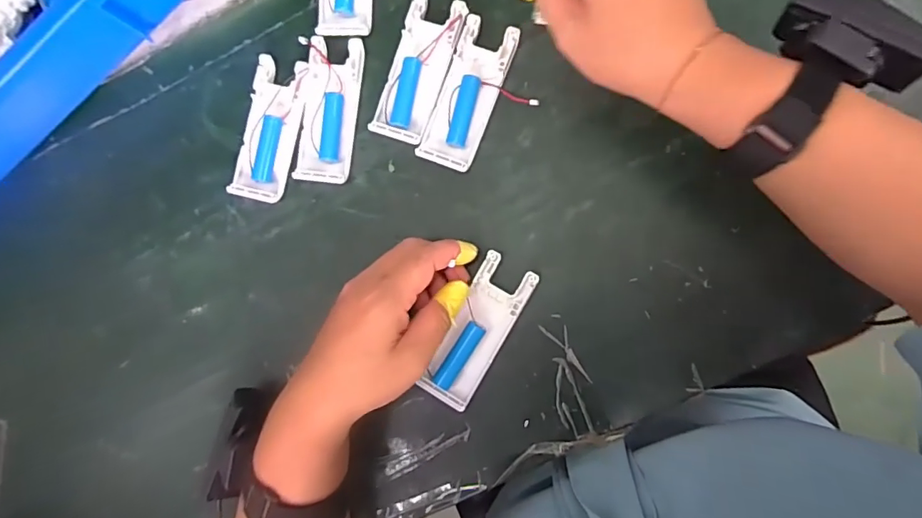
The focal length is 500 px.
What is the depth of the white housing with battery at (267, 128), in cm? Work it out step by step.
Edges: (271, 55), (237, 196)
Physical size: about 10.9 cm
Apparent size = sqrt((271 - 237)^2 + (196 - 55)^2) = 145 px
Distance from the camera = focal length * physical size / apparent size = 500 * 10.9 / 145 = 37.6 cm
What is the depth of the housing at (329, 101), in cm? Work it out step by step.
Edges: (352, 38), (335, 184)
Physical size: about 10.7 cm
Apparent size = sqrt((352 - 335)^2 + (184 - 38)^2) = 147 px
Distance from the camera = focal length * physical size / apparent size = 500 * 10.7 / 147 = 36.4 cm
